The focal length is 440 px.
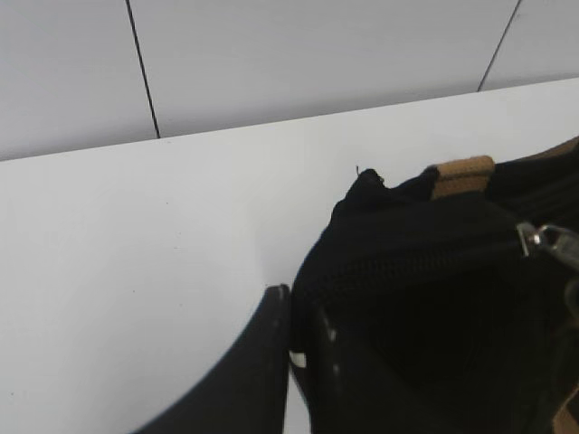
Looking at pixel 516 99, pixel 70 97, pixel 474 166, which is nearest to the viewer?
pixel 474 166

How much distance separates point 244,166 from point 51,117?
18.6cm

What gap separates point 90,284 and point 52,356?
0.06 metres

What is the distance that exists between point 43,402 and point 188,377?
0.305 ft

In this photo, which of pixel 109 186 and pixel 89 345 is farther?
pixel 109 186

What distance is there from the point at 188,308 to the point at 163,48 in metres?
0.23

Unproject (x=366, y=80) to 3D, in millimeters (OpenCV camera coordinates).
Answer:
(86, -135, 495)

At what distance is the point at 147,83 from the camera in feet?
1.40

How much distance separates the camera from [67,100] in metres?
0.41

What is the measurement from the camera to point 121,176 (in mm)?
422

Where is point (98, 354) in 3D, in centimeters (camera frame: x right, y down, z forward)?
(-13.4, 10.7, 31.5)

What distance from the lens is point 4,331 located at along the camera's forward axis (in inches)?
12.69

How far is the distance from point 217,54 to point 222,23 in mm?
31

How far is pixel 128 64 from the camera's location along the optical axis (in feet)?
1.33

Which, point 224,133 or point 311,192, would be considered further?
point 224,133

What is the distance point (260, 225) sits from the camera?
0.39 meters

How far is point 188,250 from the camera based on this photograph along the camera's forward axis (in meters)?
0.37

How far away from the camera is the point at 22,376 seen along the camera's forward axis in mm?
303

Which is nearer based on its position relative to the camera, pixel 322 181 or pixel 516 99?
pixel 322 181

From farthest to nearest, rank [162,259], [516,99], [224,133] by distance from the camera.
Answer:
[516,99]
[224,133]
[162,259]

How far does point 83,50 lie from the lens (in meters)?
0.38

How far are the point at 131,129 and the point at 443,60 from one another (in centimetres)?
34.7

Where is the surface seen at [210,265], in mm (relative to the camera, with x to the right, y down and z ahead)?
(-65, 52, 365)
